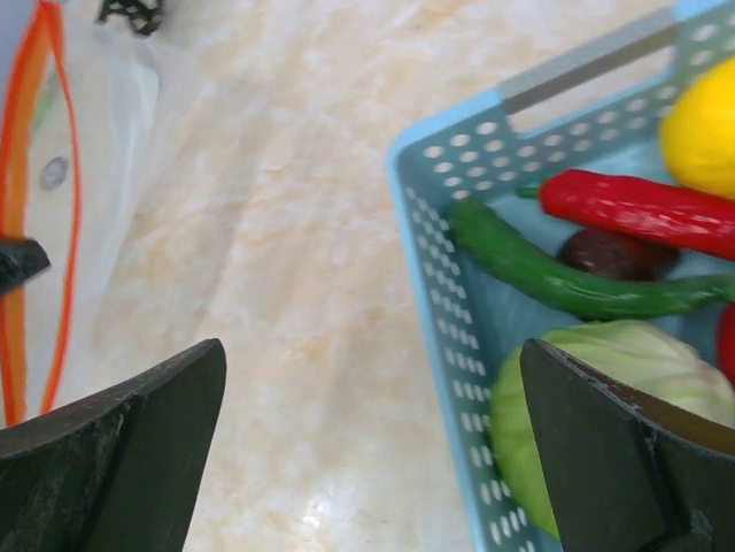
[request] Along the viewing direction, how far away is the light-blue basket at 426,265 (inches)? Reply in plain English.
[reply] The light-blue basket at 426,265 lies at roughly 9.5 inches from the camera.
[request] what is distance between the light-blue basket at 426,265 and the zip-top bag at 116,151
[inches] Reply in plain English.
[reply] The Euclidean distance from the light-blue basket at 426,265 to the zip-top bag at 116,151 measures 16.4 inches.
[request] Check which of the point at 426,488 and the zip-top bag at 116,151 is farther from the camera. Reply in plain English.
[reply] Between the point at 426,488 and the zip-top bag at 116,151, the object deeper in the scene is the zip-top bag at 116,151.
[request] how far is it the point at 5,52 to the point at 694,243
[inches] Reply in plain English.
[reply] The distance of the point at 5,52 from the point at 694,243 is about 32.6 inches.
